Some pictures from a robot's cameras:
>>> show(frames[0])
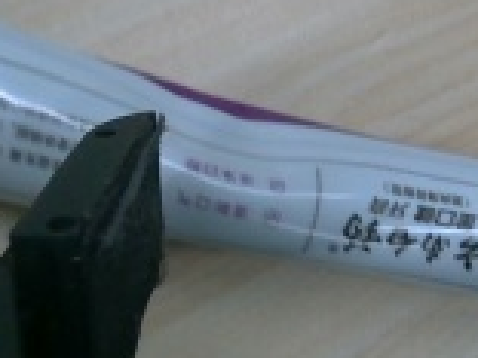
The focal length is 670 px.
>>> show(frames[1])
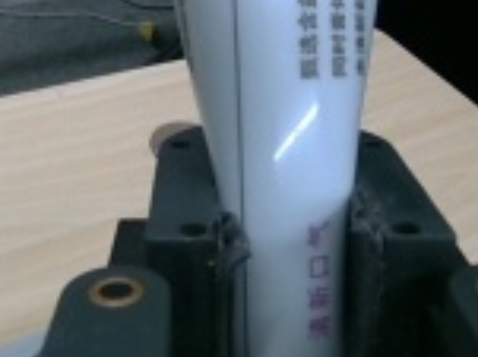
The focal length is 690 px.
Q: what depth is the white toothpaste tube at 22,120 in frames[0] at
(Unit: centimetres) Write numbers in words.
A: Twelve centimetres
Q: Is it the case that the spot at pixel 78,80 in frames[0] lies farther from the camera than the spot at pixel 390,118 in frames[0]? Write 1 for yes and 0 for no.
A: 0
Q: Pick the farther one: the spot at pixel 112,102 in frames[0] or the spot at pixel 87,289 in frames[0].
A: The spot at pixel 112,102 in frames[0]
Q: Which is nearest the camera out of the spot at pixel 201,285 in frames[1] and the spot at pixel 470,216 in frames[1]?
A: The spot at pixel 201,285 in frames[1]
